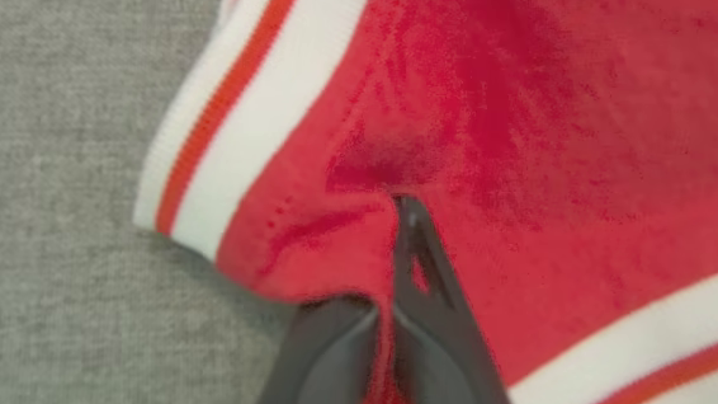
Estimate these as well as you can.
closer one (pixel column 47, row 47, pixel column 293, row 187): pixel column 293, row 187
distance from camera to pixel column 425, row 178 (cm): 10.5
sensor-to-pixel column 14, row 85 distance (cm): 11.1
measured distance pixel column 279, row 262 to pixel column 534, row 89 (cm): 5.6
